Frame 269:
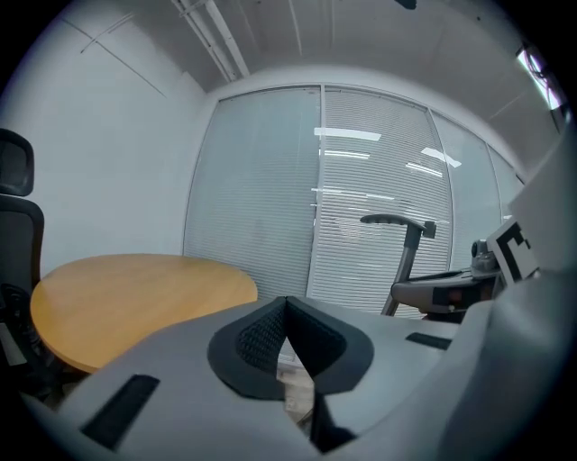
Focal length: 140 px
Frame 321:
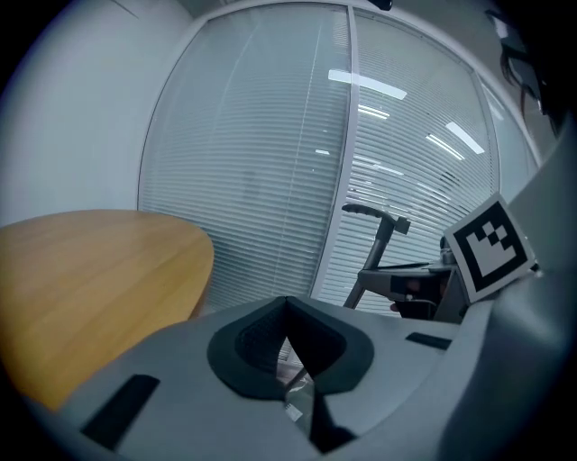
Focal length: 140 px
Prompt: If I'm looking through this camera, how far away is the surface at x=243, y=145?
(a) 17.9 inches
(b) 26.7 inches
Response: (a) 17.9 inches

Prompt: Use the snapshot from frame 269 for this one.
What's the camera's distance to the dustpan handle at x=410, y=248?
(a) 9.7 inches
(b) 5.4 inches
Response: (b) 5.4 inches

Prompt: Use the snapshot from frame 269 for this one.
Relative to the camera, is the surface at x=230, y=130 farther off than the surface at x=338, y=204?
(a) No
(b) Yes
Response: (b) Yes

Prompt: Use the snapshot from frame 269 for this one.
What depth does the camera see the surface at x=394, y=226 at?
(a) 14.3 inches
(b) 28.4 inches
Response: (b) 28.4 inches

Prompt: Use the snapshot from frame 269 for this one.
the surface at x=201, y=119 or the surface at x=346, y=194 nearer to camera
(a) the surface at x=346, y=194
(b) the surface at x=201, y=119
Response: (a) the surface at x=346, y=194

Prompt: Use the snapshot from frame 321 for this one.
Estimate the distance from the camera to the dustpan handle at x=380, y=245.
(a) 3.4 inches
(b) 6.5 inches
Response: (b) 6.5 inches

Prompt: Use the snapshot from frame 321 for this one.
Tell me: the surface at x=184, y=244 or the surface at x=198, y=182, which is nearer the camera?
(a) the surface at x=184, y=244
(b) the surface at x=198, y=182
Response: (a) the surface at x=184, y=244

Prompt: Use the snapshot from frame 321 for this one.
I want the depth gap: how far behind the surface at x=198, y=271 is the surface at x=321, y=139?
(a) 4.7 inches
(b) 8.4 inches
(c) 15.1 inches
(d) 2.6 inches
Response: (b) 8.4 inches

